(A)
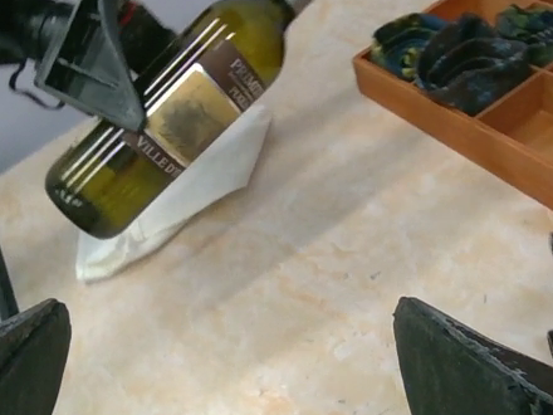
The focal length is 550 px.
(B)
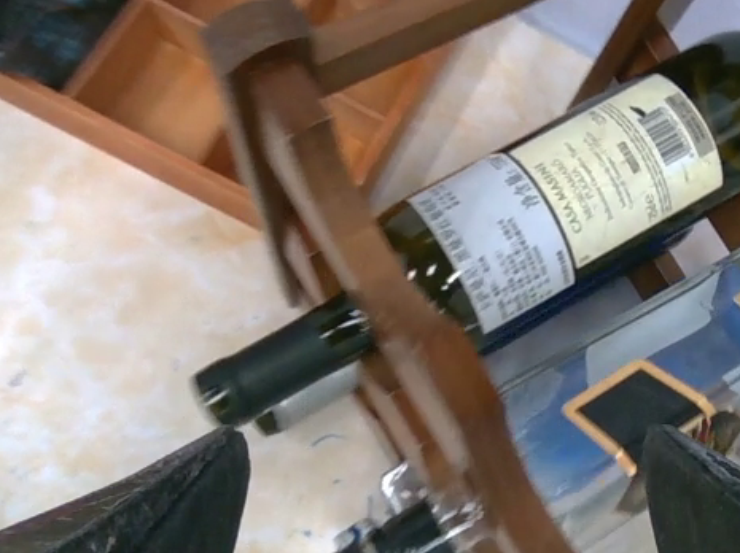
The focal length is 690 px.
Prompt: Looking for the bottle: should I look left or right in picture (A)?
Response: left

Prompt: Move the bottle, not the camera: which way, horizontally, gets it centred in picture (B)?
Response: left

